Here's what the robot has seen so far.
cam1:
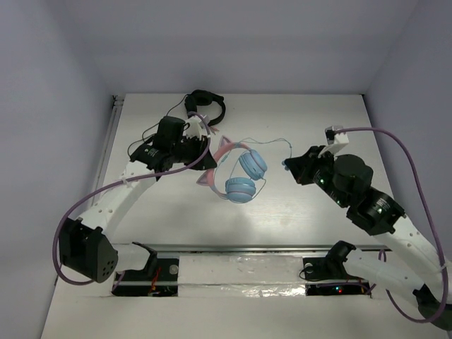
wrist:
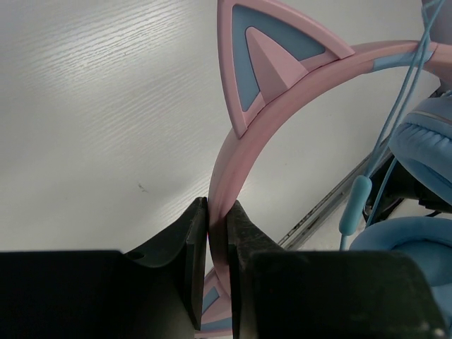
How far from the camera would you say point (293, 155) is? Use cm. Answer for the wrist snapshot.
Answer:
about 42.3 cm
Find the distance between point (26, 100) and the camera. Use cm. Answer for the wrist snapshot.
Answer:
about 25.6 cm
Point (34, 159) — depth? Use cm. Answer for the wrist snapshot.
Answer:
about 26.3 cm
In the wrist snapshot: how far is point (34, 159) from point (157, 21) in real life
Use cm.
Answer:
about 19.6 cm
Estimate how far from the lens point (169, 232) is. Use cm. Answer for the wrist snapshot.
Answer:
about 9.6 cm
